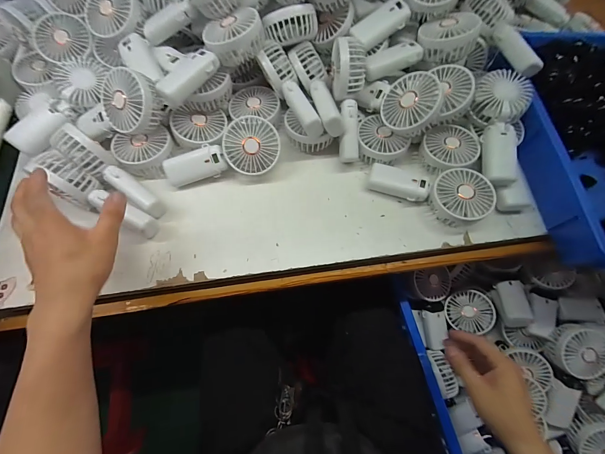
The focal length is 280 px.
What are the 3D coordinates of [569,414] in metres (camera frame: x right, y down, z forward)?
(0.488, 0.343, 0.513)

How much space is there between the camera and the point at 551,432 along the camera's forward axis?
51.3 centimetres

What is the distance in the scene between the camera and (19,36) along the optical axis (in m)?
0.53

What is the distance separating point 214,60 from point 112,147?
20.8cm

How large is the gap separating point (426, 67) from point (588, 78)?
0.28 m

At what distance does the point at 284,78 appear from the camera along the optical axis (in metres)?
0.45

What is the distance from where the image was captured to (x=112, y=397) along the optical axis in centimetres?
88.7

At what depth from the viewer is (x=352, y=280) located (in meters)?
0.58

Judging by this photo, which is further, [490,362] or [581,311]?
[581,311]

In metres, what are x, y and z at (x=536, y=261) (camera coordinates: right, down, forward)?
(0.465, 0.069, 0.557)

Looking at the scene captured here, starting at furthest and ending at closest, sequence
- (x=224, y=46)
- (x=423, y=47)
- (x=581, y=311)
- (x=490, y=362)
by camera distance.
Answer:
(x=581, y=311) > (x=423, y=47) > (x=224, y=46) > (x=490, y=362)

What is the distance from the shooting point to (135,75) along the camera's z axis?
0.39m

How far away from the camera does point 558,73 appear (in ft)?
1.54

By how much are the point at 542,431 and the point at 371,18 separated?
77.6cm

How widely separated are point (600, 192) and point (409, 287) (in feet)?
1.13

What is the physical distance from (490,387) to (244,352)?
1.247 ft

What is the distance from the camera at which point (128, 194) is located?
395mm

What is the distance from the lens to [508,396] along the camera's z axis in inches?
13.39

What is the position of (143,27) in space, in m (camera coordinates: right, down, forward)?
(-0.255, -0.320, 0.451)

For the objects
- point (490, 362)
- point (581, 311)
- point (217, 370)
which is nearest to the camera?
point (490, 362)

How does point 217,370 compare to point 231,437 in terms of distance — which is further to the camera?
point 217,370

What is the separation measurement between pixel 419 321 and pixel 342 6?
0.60m

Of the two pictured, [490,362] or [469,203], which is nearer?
[490,362]
